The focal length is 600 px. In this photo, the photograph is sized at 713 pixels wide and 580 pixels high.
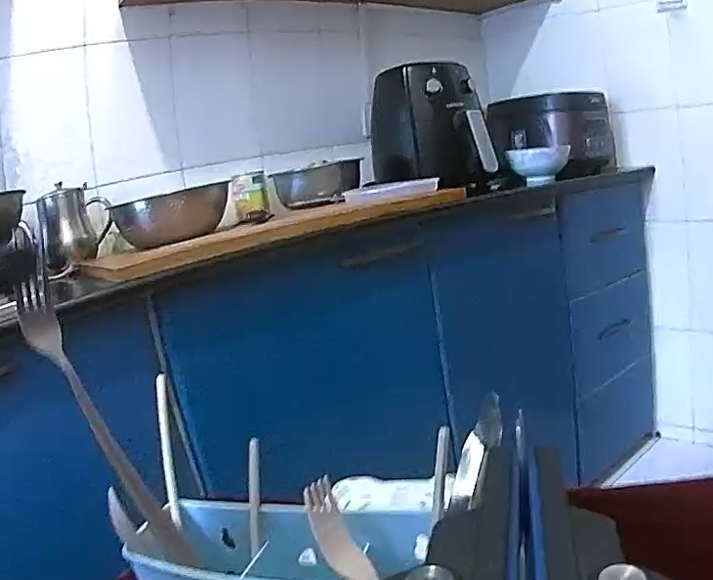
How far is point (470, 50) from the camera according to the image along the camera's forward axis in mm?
1735

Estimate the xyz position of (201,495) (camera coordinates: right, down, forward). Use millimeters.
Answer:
(-228, 277, 789)

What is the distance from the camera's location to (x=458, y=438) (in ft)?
3.52

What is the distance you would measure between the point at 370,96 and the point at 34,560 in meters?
1.31

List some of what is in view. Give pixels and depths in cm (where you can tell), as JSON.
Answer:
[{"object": "dark red cloth-covered table", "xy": [692, 542], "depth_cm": 37.6}, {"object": "light blue utensil holder", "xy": [242, 576]}, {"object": "wooden fork", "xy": [337, 531], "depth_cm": 27.6}]

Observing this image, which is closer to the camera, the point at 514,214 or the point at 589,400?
the point at 514,214

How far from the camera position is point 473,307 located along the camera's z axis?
1078mm

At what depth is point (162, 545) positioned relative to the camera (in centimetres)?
31.2

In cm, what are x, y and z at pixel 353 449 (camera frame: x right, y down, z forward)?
(-1.1, 25.1, 93.8)

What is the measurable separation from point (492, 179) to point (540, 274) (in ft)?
0.79

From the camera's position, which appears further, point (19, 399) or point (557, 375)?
point (557, 375)

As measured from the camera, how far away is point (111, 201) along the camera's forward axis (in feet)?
3.85

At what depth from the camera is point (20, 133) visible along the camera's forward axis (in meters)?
1.05

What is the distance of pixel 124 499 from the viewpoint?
720 mm

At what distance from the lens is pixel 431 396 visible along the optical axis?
103.3 centimetres

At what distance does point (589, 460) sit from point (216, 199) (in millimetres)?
1062

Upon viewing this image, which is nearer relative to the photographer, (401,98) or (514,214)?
(514,214)

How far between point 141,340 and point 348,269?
336 millimetres
